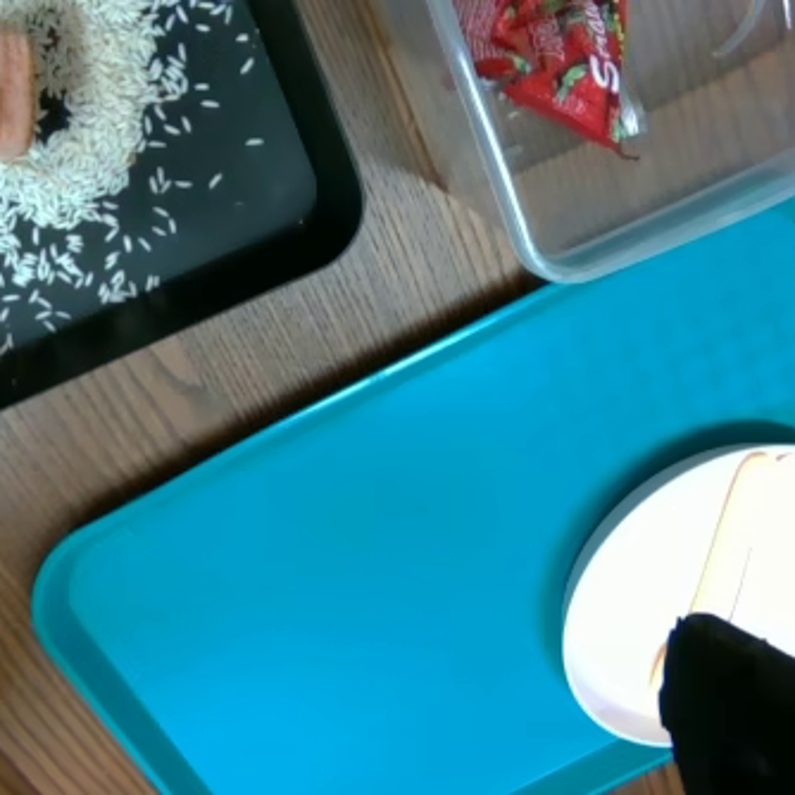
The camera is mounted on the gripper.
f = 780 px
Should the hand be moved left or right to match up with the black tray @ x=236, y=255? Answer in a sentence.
Horizontally, the black tray @ x=236, y=255 is offset from the gripper to the left.

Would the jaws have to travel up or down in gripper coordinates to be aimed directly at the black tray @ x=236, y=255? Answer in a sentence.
To aim directly at the black tray @ x=236, y=255, the end effector must shift, in its own frame, down.

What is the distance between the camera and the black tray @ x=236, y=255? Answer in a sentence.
The camera sees the black tray @ x=236, y=255 at a depth of 12.4 in.

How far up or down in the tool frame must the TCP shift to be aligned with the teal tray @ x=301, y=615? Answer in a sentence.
The up/down offset of the teal tray @ x=301, y=615 from the tool axis, in the gripper's own frame, is 8.1 in down.

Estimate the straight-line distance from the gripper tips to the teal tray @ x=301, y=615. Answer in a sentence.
The gap from the gripper tips to the teal tray @ x=301, y=615 is around 11.9 in.

